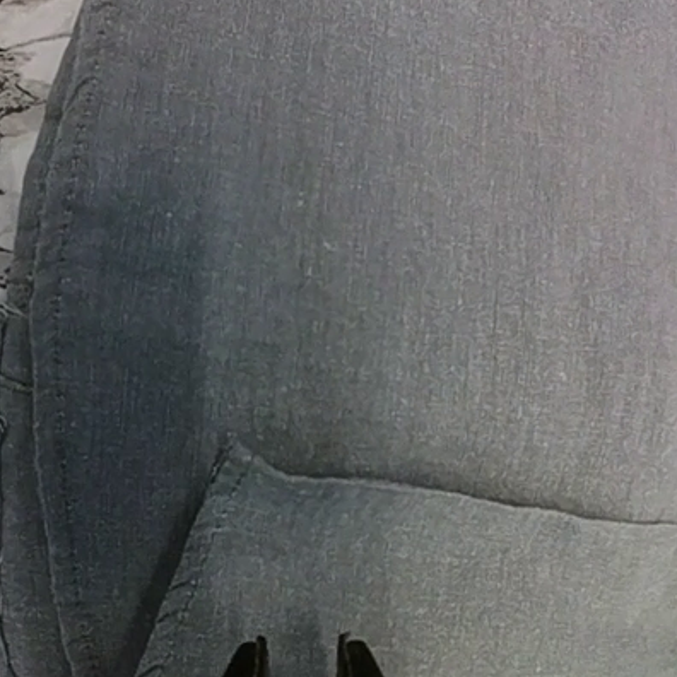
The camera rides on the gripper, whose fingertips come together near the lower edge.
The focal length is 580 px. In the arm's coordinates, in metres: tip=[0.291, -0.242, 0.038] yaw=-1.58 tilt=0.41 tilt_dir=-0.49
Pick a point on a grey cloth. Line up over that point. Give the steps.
Grey cloth: pixel (467, 223)
Where the gripper would land: (280, 606)
Error right in the picture ~ 0.044 m
Error up in the picture ~ 0.082 m
Picture right, in the arm's axes = (cos(yaw), sin(yaw)) = (cos(-1.58), sin(-1.58)) = (-0.009, -1.000)
Picture up, in the arm's axes = (-sin(yaw), cos(yaw)) = (1.000, -0.009)
Move = error right * picture right + error up * picture up = 0.044 * (-0.009, -1.000) + 0.082 * (1.000, -0.009) = (0.082, -0.045) m
Goal = tip + move = (0.291, -0.242) + (0.082, -0.045) = (0.373, -0.287) m
Length of the move = sqrt(0.082**2 + (-0.045)**2) = 0.094 m
Lined up before moving (within 0.02 m)? 0.094 >= 0.02, so no
